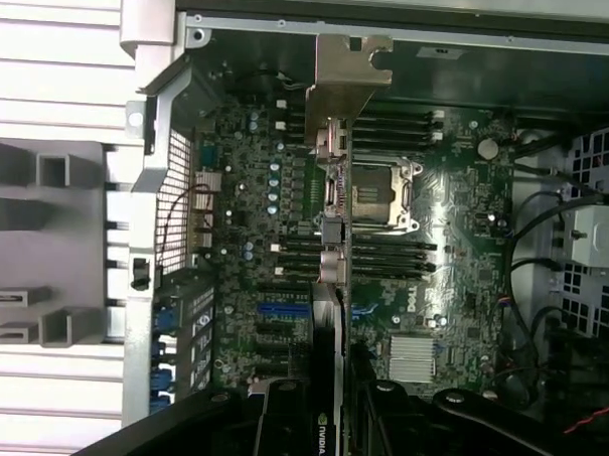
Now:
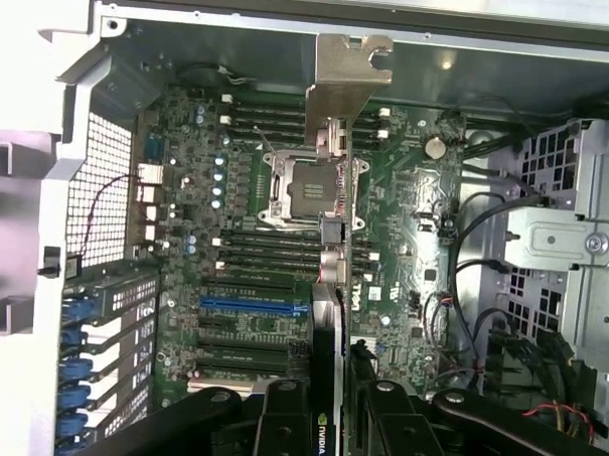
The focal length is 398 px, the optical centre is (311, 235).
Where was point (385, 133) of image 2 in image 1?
[439, 135]
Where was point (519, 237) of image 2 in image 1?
[586, 235]
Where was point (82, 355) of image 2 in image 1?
[161, 366]
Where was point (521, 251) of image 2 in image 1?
[589, 249]
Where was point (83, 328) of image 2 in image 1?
[160, 339]
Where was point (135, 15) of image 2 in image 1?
[219, 25]
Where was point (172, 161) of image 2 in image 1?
[227, 168]
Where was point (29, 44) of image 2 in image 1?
[78, 56]
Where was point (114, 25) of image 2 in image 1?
[198, 36]
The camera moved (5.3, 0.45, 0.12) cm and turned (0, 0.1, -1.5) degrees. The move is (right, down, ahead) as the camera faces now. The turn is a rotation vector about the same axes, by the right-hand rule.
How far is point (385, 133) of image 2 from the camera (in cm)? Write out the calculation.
In image 1: (439, 135)
Lens distortion: small
With the camera's turn undone = (439, 135) rotated by (0, -0.1, 1.5) degrees = (441, 138)
Disparity in x = 441 - 385 = 56 px
Pixels from centre = 441 - 311 = 130 px
Depth = (focal length * move right - pixels from centre * move ahead) / disparity = (398 * 5.3 - 130 * 0.12) / 56 = (2109.4 - 15.6) / 56 = 2093.8 / 56 = 37.4 cm
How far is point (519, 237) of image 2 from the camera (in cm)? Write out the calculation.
In image 1: (586, 235)
Lens distortion: small
With the camera's turn undone = (586, 235) rotated by (0, -0.1, 1.5) degrees = (585, 242)
Disparity in x = 585 - 519 = 66 px
Pixels from centre = 585 - 311 = 274 px
Depth = (focal length * move right - pixels from centre * move ahead) / disparity = (398 * 5.3 - 274 * 0.12) / 66 = (2109.4 - 32.88) / 66 = 2076.52 / 66 = 31.5 cm
